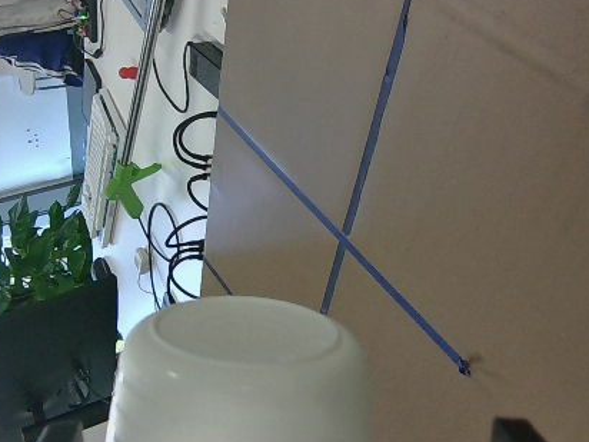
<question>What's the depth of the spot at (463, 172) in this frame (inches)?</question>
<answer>roughly 18.6 inches</answer>
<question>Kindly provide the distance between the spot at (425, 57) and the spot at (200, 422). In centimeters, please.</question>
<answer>roughly 38.6 centimeters</answer>
